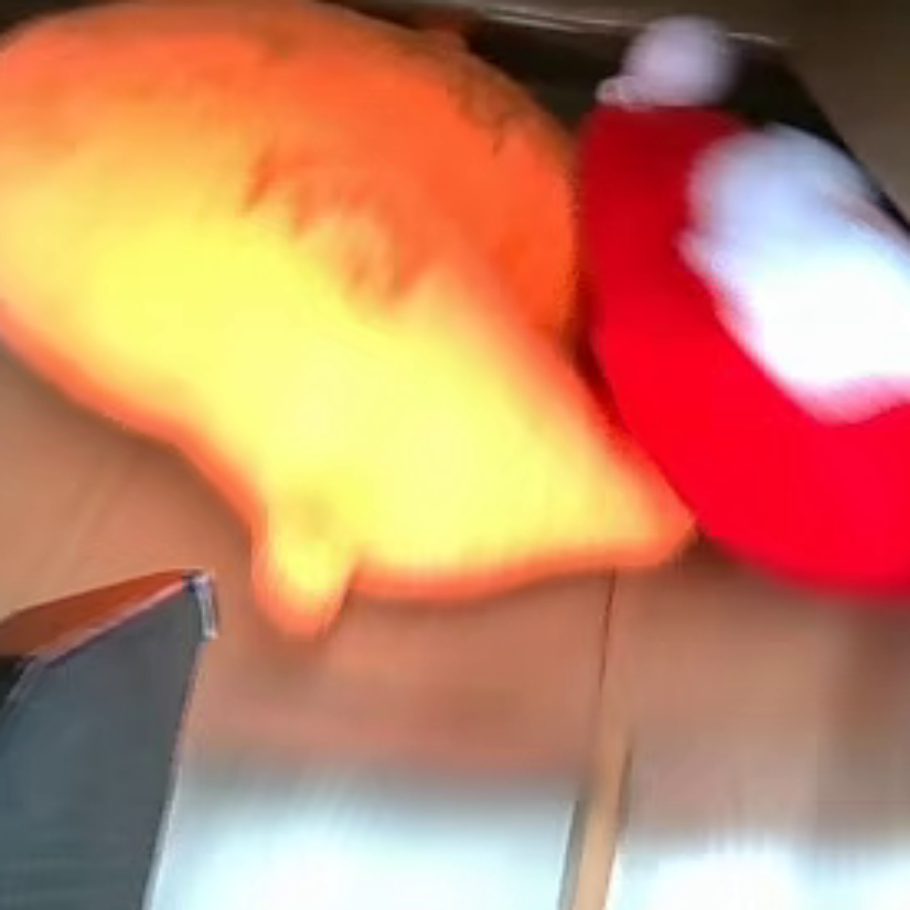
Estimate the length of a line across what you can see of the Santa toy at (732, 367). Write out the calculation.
Physical size ≈ 4.5 cm
Edges: (640, 445), (902, 227)
Size in the image = √((902 - 640)² + (445 - 227)²) = 341 px
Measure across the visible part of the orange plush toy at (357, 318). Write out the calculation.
Physical size ≈ 10.4 cm
Edges: (34, 24), (629, 565)
Size in the image = √((629 - 34)² + (565 - 24)²) = 804 px
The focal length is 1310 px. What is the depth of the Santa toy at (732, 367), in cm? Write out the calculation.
Distance from the camera = focal length × physical size / size in the image = 1310 × 4.5 / 341 = 17.3 cm
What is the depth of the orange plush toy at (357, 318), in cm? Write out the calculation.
Distance from the camera = focal length × physical size / size in the image = 1310 × 10.4 / 804 = 16.9 cm
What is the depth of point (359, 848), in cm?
16.1
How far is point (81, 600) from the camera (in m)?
0.093
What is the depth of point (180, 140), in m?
0.158
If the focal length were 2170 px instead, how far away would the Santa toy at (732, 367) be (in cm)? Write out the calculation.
Distance from the camera = focal length × physical size / size in the image = 2170 × 4.5 / 341 = 28.6 cm
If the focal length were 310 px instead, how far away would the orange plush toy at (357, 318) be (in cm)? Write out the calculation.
Distance from the camera = focal length × physical size / size in the image = 310 × 10.4 / 804 = 4.0 cm
